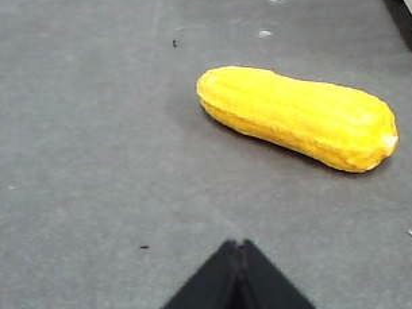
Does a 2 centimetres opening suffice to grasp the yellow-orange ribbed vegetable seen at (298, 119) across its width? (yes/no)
no

